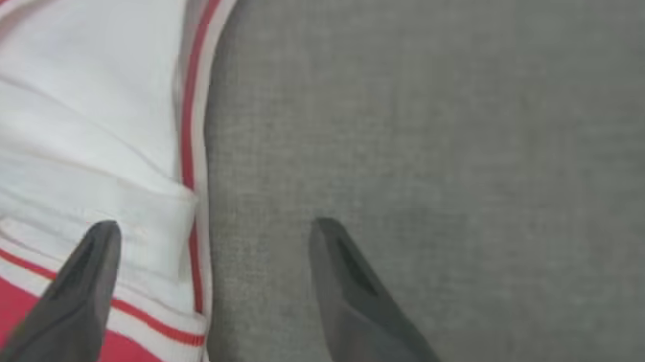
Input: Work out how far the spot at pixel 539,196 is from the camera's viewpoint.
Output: 0.119 m.
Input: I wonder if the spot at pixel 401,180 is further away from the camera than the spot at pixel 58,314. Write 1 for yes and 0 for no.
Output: 1
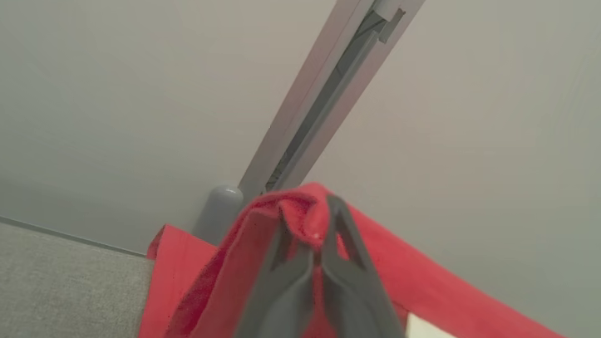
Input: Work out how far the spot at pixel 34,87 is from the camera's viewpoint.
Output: 0.387 m.
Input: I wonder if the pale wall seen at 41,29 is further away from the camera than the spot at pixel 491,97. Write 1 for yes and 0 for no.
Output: 0
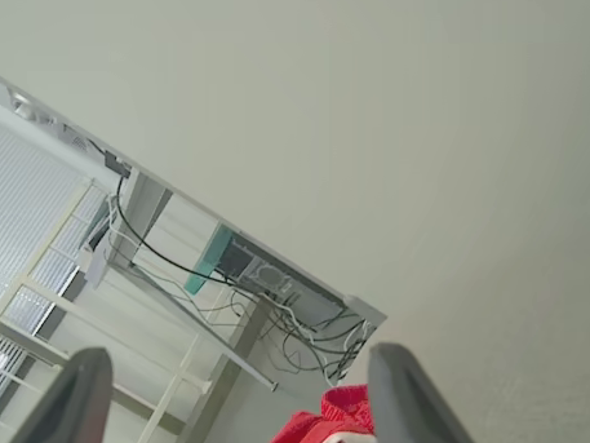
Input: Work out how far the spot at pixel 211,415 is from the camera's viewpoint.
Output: 2.199 m.
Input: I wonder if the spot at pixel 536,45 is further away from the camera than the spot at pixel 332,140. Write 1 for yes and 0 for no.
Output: 0
